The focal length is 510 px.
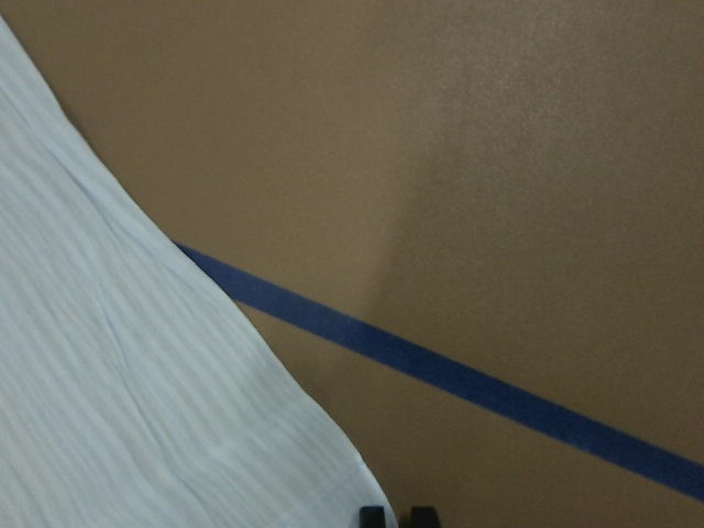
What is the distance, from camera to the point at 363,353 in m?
0.16

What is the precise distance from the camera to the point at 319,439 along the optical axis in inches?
6.34

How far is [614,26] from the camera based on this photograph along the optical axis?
16.6 cm

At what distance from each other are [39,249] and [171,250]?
46 millimetres

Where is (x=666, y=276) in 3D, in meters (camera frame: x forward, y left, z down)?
(0.157, -0.097, 0.004)

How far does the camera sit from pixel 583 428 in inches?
6.09

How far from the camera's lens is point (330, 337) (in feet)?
0.54

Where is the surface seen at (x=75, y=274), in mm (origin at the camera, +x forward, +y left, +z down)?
(172, 94, 4)

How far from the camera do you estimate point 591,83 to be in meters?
0.17

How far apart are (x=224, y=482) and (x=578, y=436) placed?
111 mm

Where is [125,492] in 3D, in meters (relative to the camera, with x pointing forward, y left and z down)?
(0.163, 0.073, 0.074)

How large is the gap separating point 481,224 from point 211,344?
96 mm

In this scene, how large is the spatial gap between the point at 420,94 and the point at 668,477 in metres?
0.14

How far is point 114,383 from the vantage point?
0.17 meters

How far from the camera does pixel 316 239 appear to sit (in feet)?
0.55

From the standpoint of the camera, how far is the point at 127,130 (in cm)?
17.7

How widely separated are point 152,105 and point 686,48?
0.585 ft
